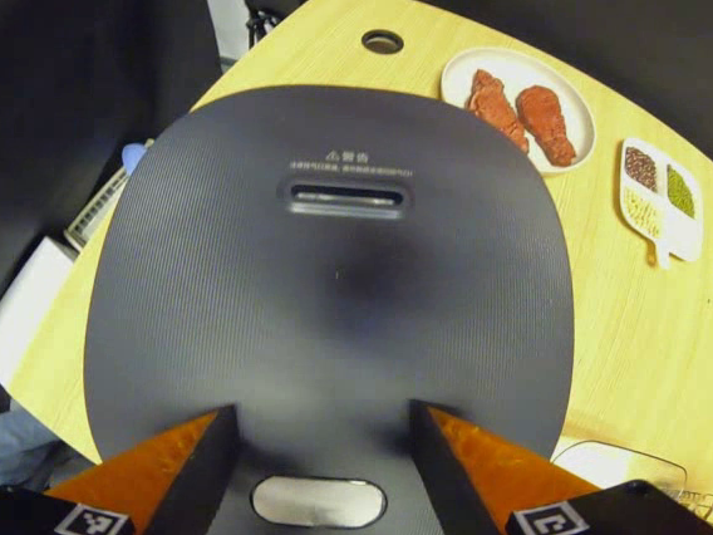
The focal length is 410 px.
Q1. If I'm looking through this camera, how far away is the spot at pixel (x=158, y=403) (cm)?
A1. 14.7

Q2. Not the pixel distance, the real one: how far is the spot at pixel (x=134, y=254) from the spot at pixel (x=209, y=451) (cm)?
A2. 10.2

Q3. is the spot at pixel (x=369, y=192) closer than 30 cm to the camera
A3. Yep.

